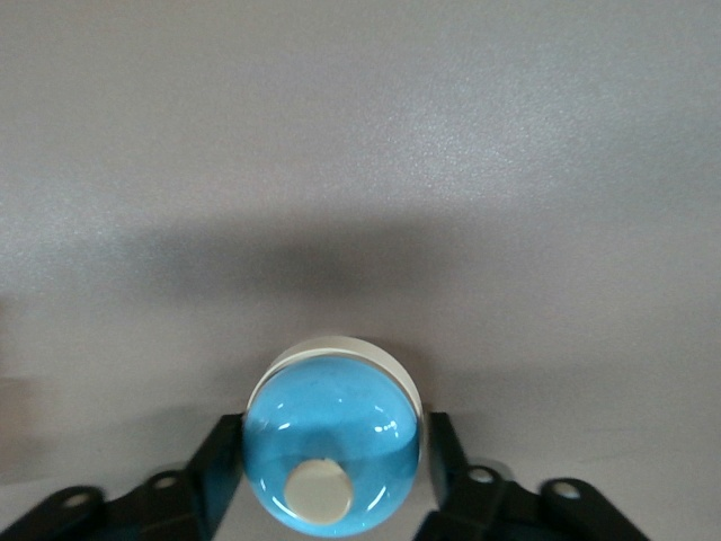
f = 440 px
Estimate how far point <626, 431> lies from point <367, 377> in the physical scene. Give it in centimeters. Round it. Around 10 cm.
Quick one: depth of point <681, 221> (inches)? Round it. Around 6 in.
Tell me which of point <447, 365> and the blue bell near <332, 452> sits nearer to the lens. The blue bell near <332, 452>.
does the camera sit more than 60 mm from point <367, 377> Yes.
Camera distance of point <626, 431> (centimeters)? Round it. Around 16 cm.
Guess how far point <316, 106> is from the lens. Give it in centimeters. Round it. Around 15 cm.
